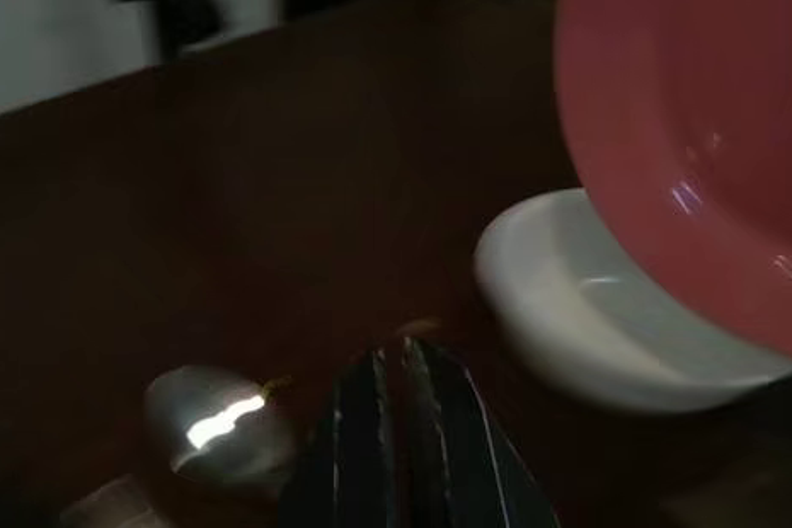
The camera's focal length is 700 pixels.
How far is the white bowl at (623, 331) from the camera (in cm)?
30.8
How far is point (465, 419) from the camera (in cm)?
8.3
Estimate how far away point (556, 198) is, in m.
0.357
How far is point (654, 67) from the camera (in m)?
0.247
